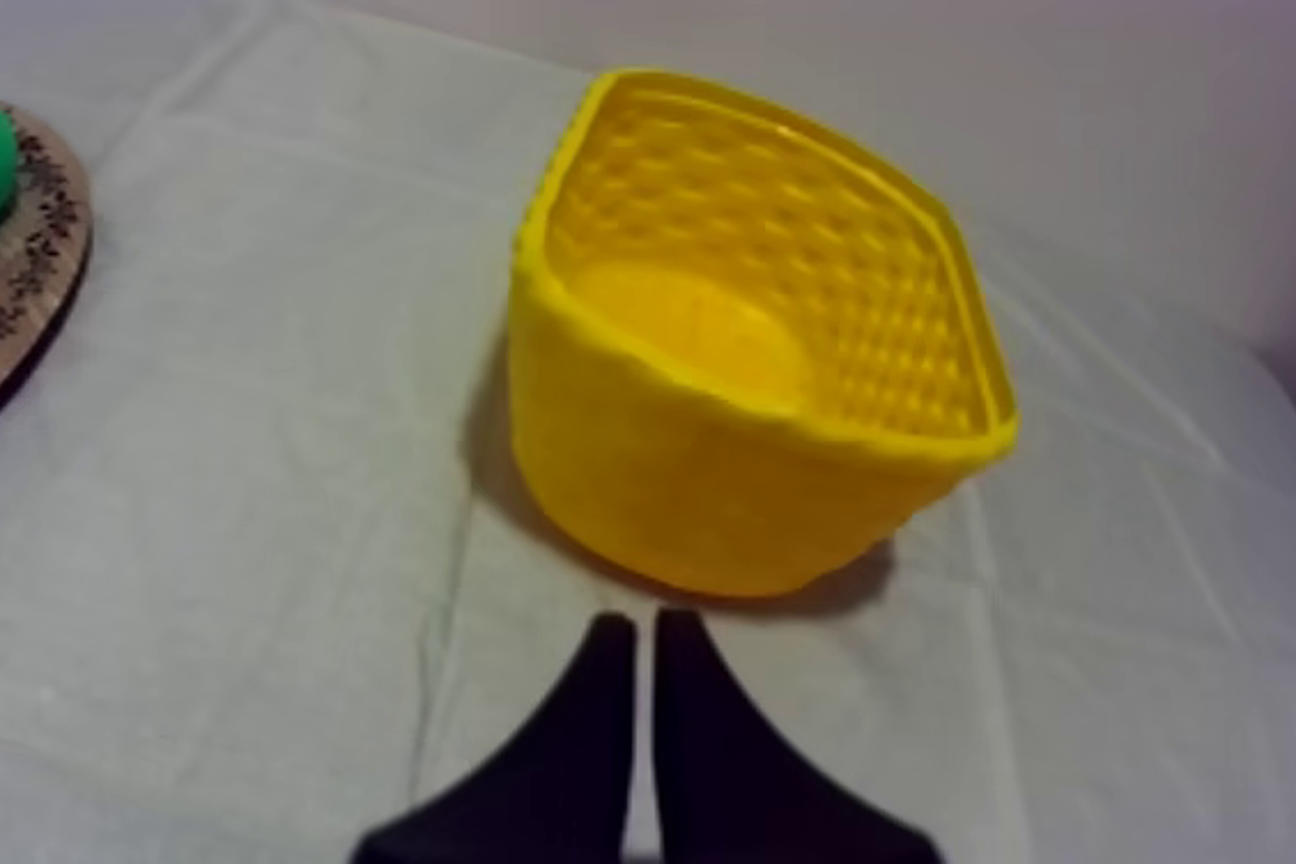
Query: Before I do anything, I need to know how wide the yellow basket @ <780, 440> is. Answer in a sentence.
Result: I'd estimate 158 mm.
